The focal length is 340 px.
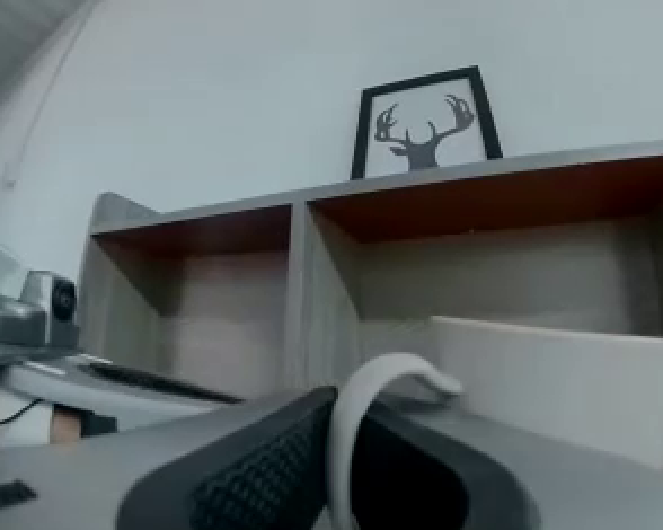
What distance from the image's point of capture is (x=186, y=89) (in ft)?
1.959

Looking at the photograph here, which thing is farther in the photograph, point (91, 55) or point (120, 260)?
point (91, 55)

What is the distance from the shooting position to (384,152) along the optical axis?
0.348m

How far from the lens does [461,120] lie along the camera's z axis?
0.327m

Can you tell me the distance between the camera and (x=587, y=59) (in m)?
0.300

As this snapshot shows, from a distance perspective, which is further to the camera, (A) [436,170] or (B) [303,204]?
(B) [303,204]

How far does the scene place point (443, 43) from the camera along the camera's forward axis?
1.262 feet

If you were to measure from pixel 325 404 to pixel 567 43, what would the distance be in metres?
0.479

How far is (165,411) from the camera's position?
0.099m

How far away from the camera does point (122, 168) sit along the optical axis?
0.621 meters

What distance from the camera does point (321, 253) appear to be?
0.278 m

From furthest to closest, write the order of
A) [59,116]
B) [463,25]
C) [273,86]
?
1. [59,116]
2. [273,86]
3. [463,25]

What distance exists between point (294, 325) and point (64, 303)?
0.146 metres

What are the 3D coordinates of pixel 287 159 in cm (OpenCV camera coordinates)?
(-6.1, -14.2, 44.3)

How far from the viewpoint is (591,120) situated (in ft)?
0.949

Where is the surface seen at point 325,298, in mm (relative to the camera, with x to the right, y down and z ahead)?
(-5, 28, 281)

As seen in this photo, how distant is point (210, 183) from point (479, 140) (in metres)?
0.381

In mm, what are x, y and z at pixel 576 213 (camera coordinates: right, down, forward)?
(218, -42, 260)

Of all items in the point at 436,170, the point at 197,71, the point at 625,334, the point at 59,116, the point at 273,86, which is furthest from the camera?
the point at 59,116

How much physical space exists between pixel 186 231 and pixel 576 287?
0.393 metres

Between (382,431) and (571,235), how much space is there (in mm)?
303

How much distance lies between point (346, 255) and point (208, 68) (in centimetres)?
52.1

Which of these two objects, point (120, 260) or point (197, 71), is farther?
point (197, 71)
